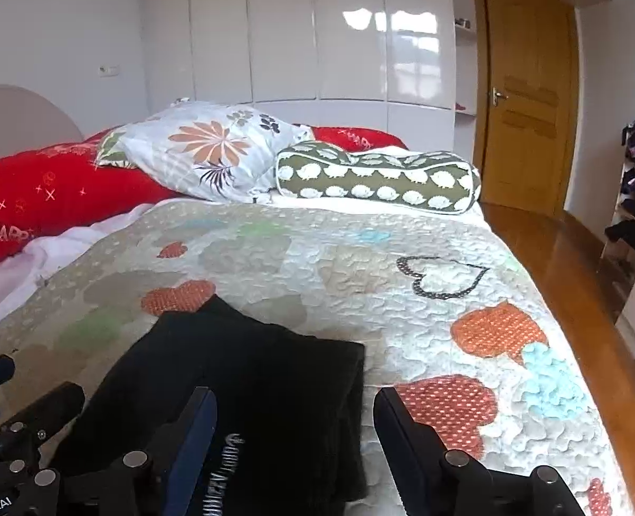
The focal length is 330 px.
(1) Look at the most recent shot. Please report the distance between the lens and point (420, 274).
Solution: about 0.379 meters
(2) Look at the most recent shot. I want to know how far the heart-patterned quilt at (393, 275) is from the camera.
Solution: about 0.381 meters
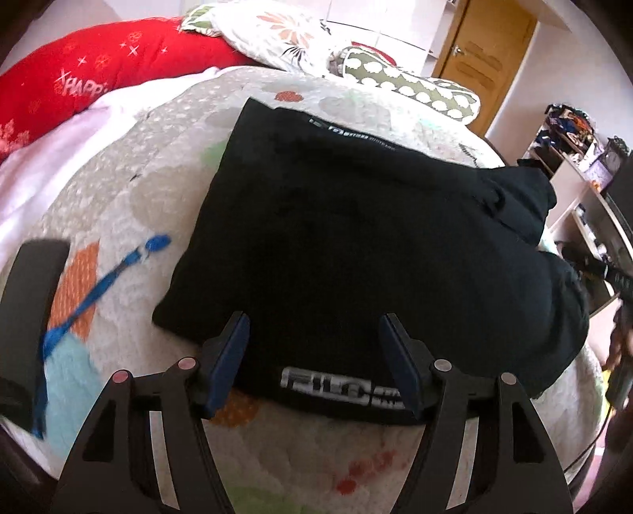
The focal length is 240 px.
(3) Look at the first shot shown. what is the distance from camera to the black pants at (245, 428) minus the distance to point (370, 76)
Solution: about -1.599 meters
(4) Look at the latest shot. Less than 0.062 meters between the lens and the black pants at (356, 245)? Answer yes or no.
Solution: no
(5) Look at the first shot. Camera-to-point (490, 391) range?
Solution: about 0.220 meters
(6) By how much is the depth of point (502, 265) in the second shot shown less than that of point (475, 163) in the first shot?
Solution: 2.234 meters
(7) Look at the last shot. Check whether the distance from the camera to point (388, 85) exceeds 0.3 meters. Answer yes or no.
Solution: yes
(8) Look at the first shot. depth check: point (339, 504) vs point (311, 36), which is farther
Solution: point (311, 36)
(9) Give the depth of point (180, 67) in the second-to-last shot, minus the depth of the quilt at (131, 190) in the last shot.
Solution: 1.692 meters
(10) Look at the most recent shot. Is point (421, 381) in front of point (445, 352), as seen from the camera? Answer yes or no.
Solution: yes
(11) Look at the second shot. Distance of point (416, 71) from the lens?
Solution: about 1.424 meters
